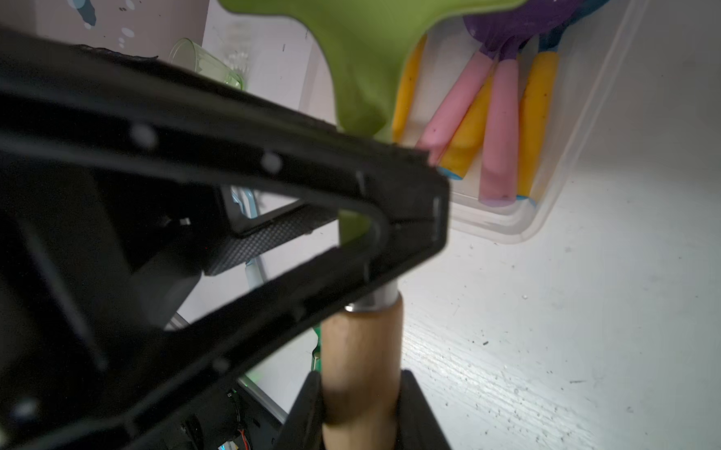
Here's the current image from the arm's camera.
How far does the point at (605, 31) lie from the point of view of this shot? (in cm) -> 21.2
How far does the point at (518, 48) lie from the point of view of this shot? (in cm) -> 21.7
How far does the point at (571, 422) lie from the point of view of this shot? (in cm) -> 21.8
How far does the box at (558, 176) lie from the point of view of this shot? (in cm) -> 22.4
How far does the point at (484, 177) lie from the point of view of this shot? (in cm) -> 21.6
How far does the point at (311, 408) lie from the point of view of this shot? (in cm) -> 7.4
